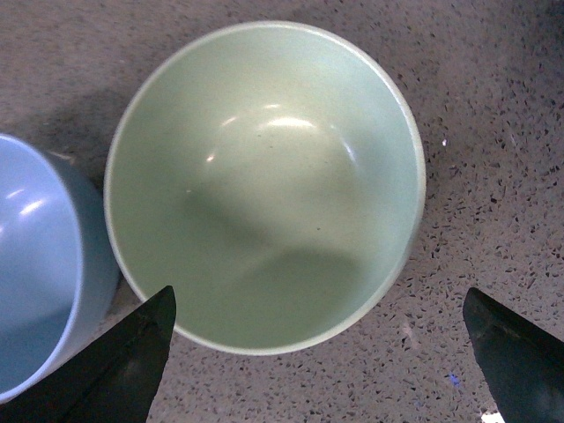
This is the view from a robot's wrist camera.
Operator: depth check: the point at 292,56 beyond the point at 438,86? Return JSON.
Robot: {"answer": false}
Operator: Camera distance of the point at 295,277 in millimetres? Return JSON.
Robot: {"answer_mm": 172}
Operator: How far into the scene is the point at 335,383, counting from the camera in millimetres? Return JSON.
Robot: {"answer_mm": 170}
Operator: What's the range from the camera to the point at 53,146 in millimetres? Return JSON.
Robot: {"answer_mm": 216}
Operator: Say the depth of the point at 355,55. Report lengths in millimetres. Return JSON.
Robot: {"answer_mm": 118}
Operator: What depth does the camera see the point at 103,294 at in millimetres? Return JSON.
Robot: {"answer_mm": 166}
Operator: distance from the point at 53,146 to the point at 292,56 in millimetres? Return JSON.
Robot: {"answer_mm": 167}
